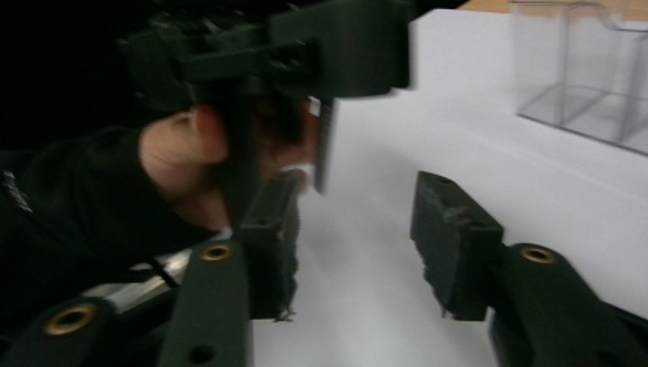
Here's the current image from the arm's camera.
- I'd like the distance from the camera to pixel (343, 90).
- 3.3 inches
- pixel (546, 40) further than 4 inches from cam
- yes
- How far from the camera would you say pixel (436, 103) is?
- 14.2 inches
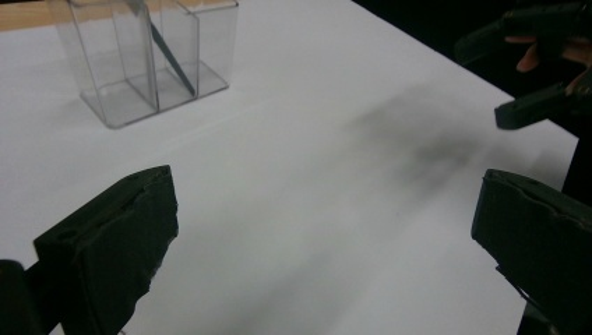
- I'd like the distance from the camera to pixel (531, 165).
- 14.6 inches
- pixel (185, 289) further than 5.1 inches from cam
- yes
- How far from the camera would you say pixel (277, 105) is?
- 12.7 inches
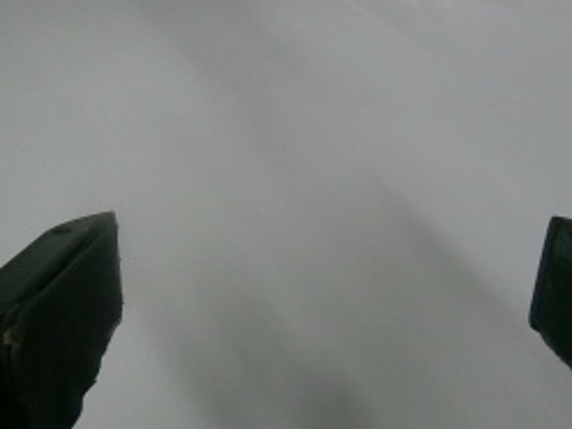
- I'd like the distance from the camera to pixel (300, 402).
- 7.0 inches
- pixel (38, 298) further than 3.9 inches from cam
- no
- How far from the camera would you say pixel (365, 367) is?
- 7.2 inches
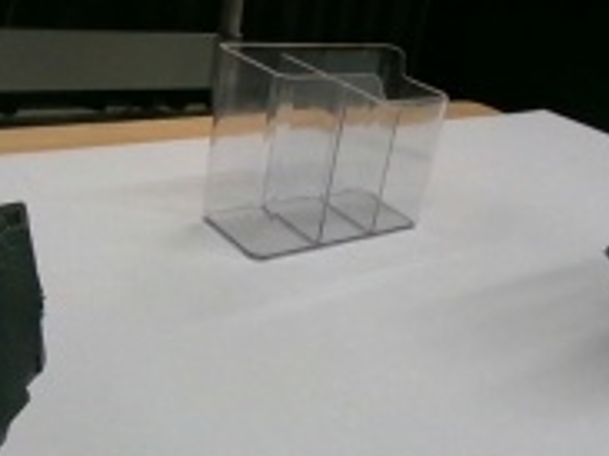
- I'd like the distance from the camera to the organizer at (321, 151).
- 15.0 inches
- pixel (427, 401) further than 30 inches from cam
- no
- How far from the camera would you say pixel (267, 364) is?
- 12.1 inches
